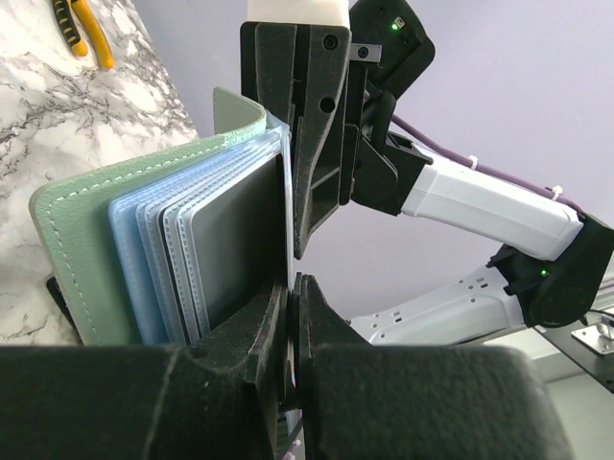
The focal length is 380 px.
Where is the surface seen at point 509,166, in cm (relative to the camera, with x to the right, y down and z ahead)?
(35.6, -12.2, 66.6)

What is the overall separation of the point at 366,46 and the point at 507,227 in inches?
9.28

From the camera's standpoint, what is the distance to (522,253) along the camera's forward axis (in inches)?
16.16

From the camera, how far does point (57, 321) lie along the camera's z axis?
25.2 cm

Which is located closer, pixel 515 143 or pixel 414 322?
pixel 414 322

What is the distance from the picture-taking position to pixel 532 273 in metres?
0.393

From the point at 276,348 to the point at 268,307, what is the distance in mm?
24

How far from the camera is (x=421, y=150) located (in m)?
0.334

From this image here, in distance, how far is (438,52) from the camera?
0.595 metres

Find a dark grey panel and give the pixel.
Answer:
[240, 249]

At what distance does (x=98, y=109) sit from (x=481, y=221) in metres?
0.398

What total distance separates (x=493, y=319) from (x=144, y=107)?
1.629ft

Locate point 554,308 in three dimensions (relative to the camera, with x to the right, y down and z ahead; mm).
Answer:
(254, 76, 387)

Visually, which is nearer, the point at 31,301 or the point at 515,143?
the point at 31,301

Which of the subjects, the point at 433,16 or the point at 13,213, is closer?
the point at 13,213

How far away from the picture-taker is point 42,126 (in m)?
0.302

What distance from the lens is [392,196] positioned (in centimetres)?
32.5

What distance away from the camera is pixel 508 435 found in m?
0.029
